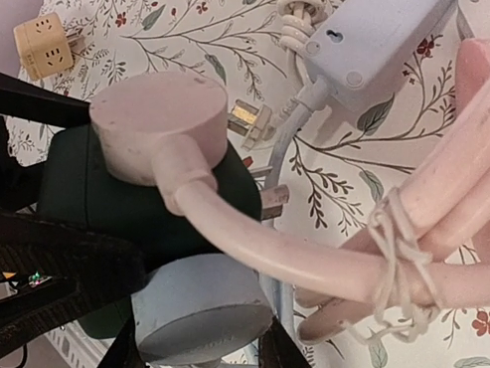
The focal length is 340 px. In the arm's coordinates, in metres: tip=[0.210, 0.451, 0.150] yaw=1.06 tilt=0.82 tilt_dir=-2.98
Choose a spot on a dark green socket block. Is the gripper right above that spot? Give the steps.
Dark green socket block: pixel (81, 194)
Where the gripper would land: (202, 330)
Error right in the image ≈ -0.012 m
Error up in the image ≈ 0.040 m
Image right, in the arm's axes = (cos(yaw), sin(yaw)) = (cos(1.06), sin(1.06)) = (0.489, 0.872)
Image up, in the arm's axes = (-sin(yaw), cos(yaw)) = (-0.872, 0.489)
Move = error right · image right + error up · image up = -0.012 · (0.489, 0.872) + 0.040 · (-0.872, 0.489) = (-0.041, 0.009) m
Goal = tip + move = (0.210, 0.451) + (-0.041, 0.009) = (0.169, 0.460) m
Length of the move = √((-0.041)² + 0.009²) = 0.042 m
Lined up (within 0.02 m)? 0.042 ≥ 0.02, so no
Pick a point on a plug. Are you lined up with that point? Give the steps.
Plug: pixel (43, 47)
Where the gripper would land: (202, 330)
Error right in the image ≈ -0.260 m
Error up in the image ≈ 0.219 m
Image right, in the arm's axes = (cos(yaw), sin(yaw)) = (cos(1.06), sin(1.06)) = (0.489, 0.872)
Image up, in the arm's axes = (-sin(yaw), cos(yaw)) = (-0.872, 0.489)
Move = error right · image right + error up · image up = -0.260 · (0.489, 0.872) + 0.219 · (-0.872, 0.489) = (-0.318, -0.120) m
Goal = tip + move = (0.210, 0.451) + (-0.318, -0.120) = (-0.108, 0.331) m
Length of the move = √((-0.318)² + (-0.120)²) = 0.340 m
Lined up (within 0.02 m)? 0.340 ≥ 0.02, so no
